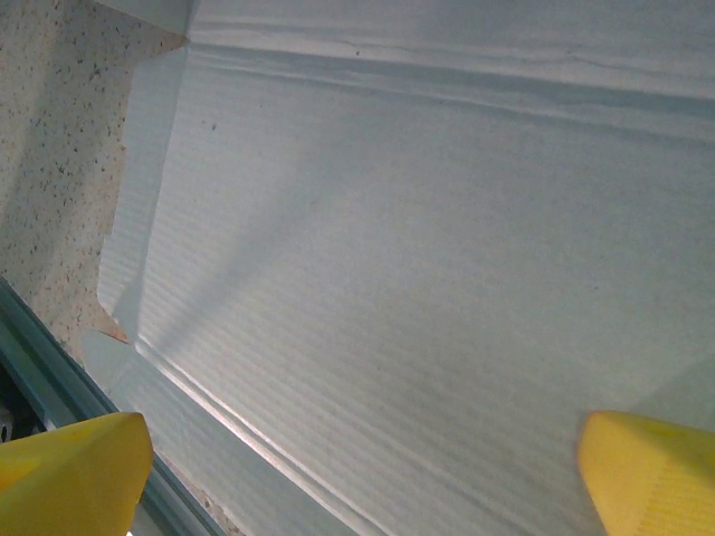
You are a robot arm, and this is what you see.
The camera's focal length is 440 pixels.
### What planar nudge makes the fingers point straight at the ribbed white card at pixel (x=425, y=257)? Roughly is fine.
Right: 16 mm / up: 24 mm.

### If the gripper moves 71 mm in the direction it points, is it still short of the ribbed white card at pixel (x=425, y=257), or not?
No.

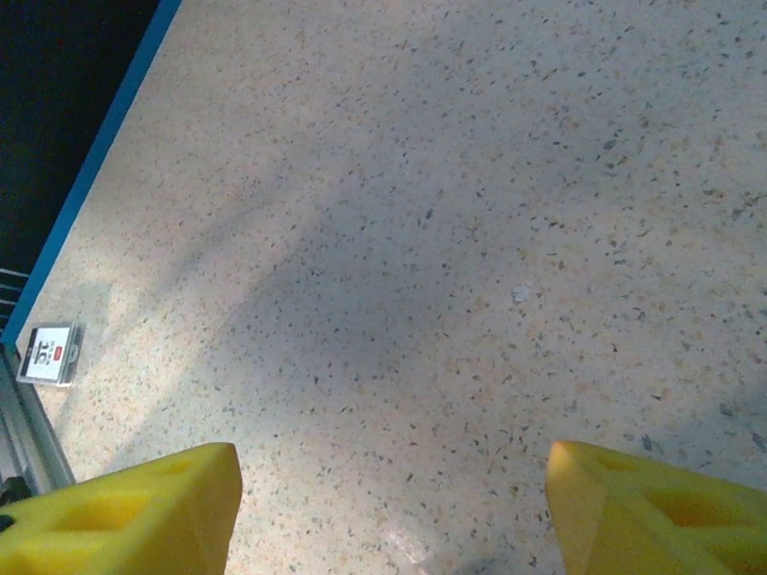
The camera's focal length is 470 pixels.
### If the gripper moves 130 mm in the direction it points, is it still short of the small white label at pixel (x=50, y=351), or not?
Yes.

